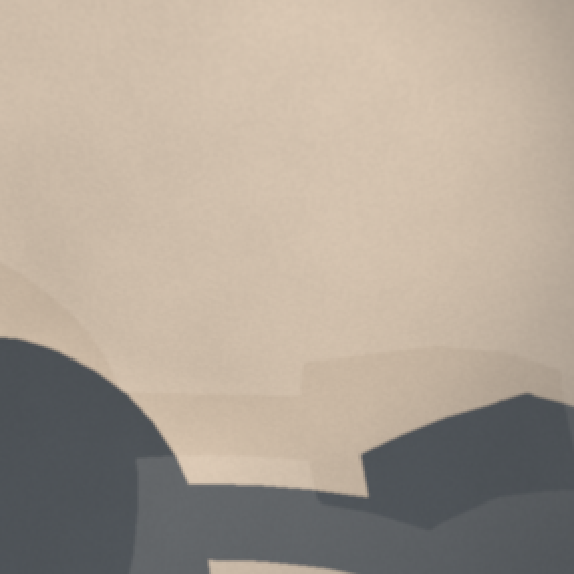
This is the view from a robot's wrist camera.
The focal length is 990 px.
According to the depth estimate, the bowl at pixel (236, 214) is 136 mm from the camera.
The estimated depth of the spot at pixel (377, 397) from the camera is 155 mm.
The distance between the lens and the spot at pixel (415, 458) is 155 mm.
